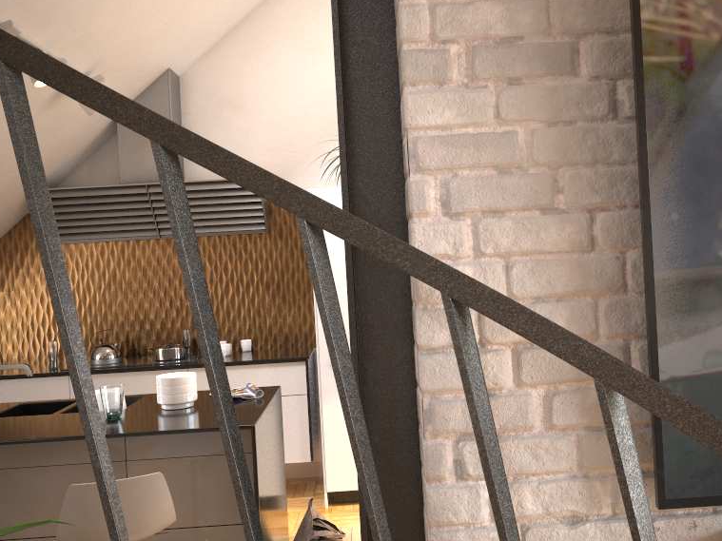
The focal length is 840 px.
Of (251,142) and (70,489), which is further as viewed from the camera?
(251,142)

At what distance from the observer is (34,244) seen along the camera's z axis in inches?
241

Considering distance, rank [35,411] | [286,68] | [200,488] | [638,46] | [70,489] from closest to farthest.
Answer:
[638,46] < [70,489] < [200,488] < [35,411] < [286,68]

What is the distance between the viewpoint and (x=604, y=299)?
1.36 metres

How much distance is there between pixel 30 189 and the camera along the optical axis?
4.16ft

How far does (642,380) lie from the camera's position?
45.2 inches

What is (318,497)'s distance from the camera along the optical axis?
559cm

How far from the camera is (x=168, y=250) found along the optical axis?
6099 millimetres

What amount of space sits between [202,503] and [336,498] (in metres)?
1.78

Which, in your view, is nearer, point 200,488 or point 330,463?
point 200,488

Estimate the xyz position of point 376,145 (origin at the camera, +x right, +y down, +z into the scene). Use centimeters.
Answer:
(3, -23, 152)

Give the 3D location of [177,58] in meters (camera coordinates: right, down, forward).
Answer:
(-1.25, -1.45, 5.74)

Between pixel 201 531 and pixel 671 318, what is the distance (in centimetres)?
296

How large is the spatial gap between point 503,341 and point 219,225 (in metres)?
4.84

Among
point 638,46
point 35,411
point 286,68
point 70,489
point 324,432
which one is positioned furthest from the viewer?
point 286,68

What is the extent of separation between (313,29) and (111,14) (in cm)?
189

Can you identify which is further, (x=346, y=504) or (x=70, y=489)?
(x=346, y=504)

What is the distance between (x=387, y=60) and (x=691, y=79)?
0.53 m

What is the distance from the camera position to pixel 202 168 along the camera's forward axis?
240 inches

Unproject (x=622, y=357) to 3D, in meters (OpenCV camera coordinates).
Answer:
(0.43, 0.14, 1.36)

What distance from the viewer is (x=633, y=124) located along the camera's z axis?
1356mm

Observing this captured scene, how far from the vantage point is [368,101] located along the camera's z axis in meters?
1.52

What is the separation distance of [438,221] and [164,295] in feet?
16.4
